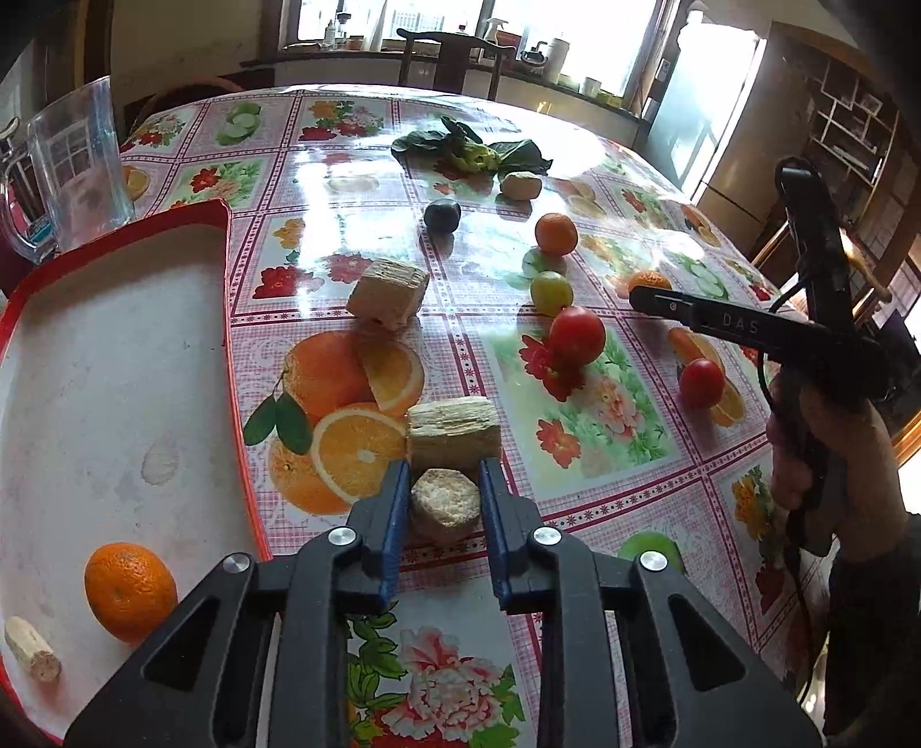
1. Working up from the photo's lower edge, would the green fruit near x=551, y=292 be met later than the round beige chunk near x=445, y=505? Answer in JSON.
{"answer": "yes"}
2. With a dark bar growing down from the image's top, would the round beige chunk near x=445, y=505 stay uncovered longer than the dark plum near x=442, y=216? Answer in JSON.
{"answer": "yes"}
